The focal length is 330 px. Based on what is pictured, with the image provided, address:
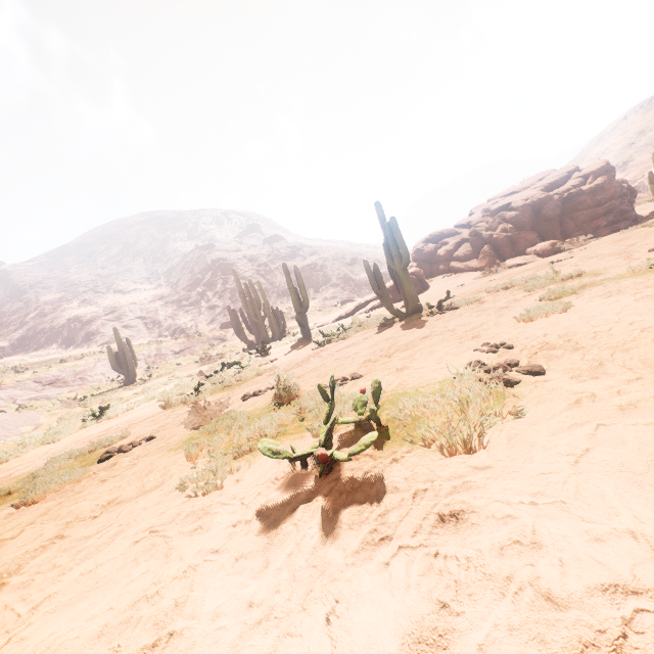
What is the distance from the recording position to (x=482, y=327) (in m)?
5.59

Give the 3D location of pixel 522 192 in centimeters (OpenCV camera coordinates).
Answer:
(1199, -823, 2003)

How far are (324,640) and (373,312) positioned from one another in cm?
1640

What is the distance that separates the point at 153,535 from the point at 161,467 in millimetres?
1695

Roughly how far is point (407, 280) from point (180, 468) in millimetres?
8199

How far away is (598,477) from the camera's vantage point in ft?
5.21

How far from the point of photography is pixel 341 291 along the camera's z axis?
49.4m

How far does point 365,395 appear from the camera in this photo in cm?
312

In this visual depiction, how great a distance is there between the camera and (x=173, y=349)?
32.0m

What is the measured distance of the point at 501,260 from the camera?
1825cm

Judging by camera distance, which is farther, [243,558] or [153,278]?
[153,278]

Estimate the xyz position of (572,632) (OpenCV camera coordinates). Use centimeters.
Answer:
(75, 93, 99)

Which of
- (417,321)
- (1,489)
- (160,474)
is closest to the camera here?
(160,474)

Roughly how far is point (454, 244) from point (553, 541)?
878 inches

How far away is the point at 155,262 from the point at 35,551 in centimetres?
8418

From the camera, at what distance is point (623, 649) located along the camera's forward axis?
3.00 feet

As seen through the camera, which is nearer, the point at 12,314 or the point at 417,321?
the point at 417,321

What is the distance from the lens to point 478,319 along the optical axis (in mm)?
6434

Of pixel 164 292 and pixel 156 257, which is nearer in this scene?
pixel 164 292

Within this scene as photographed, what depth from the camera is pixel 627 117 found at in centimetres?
6356

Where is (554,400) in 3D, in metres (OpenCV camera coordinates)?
(1.68, 0.54, 2.41)

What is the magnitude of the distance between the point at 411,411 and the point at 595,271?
7.31m

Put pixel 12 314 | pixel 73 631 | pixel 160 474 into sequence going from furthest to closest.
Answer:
pixel 12 314, pixel 160 474, pixel 73 631
